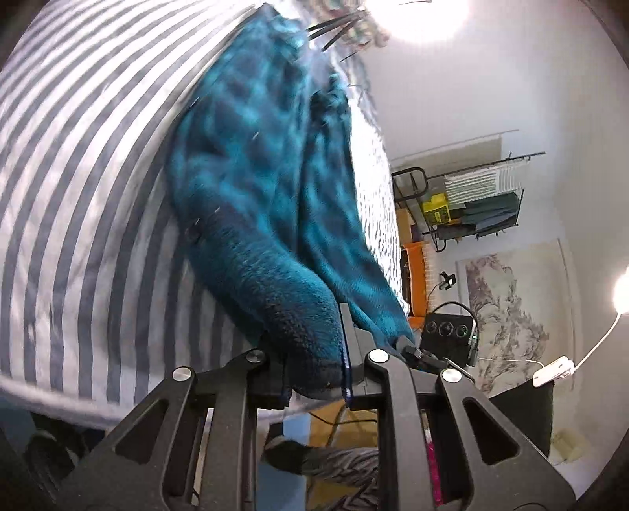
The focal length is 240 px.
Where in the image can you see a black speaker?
(448, 330)

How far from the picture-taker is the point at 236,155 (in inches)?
7.79

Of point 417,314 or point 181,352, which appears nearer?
point 181,352

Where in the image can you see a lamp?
(623, 295)

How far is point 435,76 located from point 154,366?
2061 millimetres

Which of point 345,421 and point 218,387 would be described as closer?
point 218,387

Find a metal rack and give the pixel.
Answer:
(519, 158)

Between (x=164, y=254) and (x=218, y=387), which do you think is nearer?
(x=218, y=387)

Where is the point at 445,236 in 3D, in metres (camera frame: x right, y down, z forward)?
(1.579, -0.160, 2.596)

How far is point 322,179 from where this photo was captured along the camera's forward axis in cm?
29.4

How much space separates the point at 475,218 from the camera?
85.48 inches

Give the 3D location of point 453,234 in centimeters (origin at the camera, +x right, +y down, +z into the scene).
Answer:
(164.5, -18.4, 250.2)

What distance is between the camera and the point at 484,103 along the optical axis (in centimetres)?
136.0

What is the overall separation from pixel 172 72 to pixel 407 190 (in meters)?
2.459

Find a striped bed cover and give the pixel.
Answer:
(79,165)

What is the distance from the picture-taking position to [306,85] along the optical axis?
323 mm

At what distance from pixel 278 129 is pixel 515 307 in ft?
11.922

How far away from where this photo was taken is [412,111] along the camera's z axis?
1.655 metres

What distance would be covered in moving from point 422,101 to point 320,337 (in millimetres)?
2097

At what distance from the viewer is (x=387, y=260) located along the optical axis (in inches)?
22.40

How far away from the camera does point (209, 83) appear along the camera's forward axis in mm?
174

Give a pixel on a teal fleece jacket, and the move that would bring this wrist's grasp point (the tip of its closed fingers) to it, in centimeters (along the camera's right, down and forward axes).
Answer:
(251, 184), offset (-5.7, -9.4, 7.6)
